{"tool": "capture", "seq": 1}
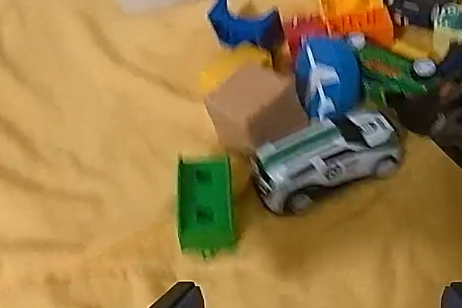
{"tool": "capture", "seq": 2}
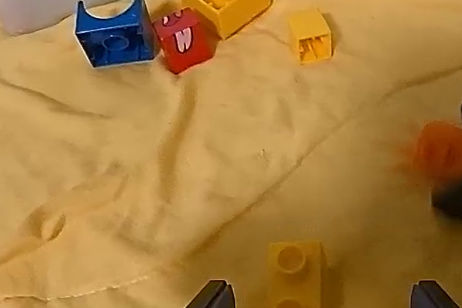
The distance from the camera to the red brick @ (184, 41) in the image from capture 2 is 26.5 cm.
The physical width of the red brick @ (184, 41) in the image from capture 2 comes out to 2.4 cm.
